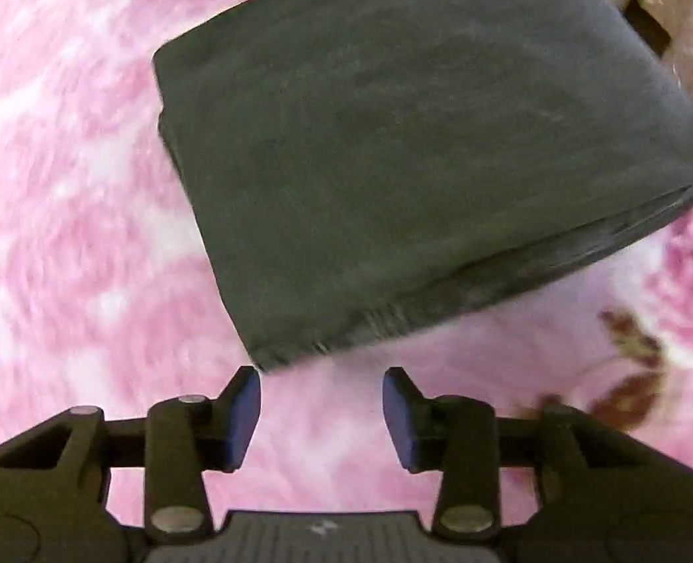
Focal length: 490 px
What's the distance from my viewpoint to the surface at (579, 330)?
A. 23.1 cm
B. 13.7 cm
C. 8.1 cm
D. 39.0 cm
A
how far away is the surface at (575, 502) from the camera in this shot
A. 3.3 cm
B. 6.4 cm
B
Depth of the surface at (506, 432) from the viewer?
A. 9.2 cm
B. 5.0 cm
C. 2.7 cm
A
